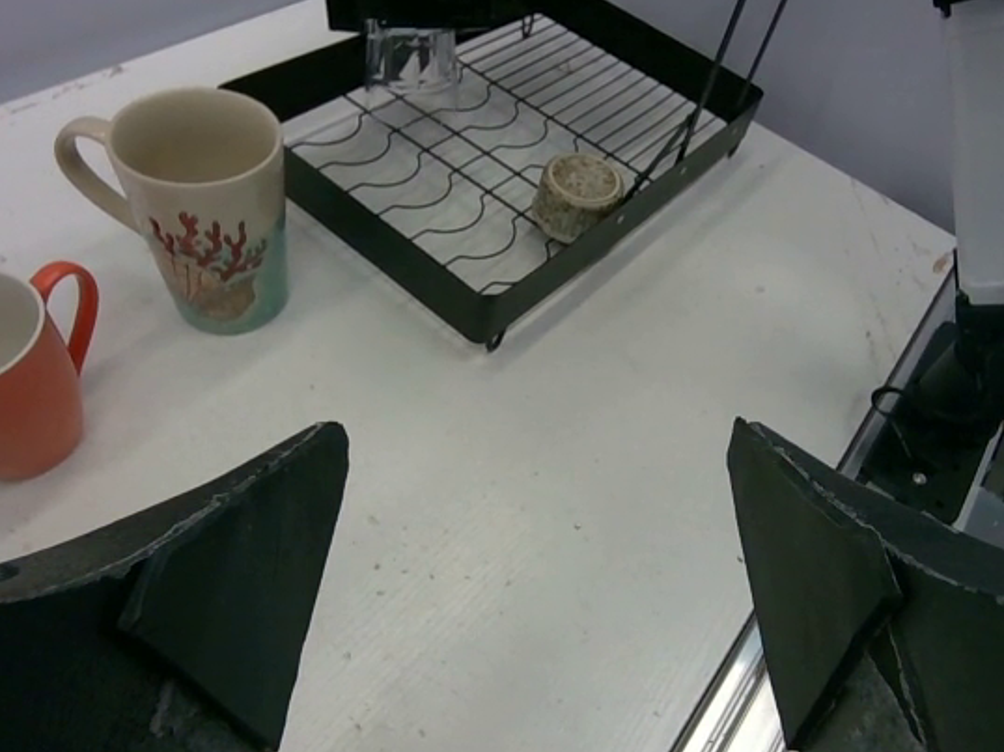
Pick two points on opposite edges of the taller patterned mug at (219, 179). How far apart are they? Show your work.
Physical span ≈ 10.1 cm
Edges: (146, 240), (279, 129)
Span in pixels = √((279 − 146)² + (240 − 129)²) = 173 px
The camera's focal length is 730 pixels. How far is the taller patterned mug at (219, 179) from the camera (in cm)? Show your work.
Distance from the camera = focal length × physical span ÷ span in pixels = 730 × 10.1 ÷ 173 = 42.6 cm
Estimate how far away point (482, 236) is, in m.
0.57
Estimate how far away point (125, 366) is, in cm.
46.5
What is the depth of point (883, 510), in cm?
9.7
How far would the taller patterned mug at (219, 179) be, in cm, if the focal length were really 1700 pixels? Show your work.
Distance from the camera = focal length × physical span ÷ span in pixels = 1700 × 10.1 ÷ 173 = 99.2 cm
